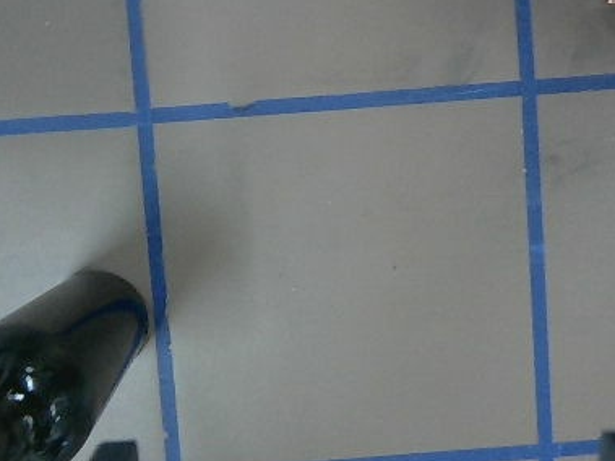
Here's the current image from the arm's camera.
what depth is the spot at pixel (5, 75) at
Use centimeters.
It's roughly 46.7 centimeters from the lens.
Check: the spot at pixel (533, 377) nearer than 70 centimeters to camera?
yes
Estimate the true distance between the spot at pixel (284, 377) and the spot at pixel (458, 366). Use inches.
Around 4.5 inches, point to point.
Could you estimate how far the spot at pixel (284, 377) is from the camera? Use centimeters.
49.8 centimeters, roughly.
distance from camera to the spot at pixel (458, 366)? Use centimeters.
Estimated at 49.7 centimeters.
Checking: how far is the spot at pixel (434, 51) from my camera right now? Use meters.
It's about 0.466 meters away.
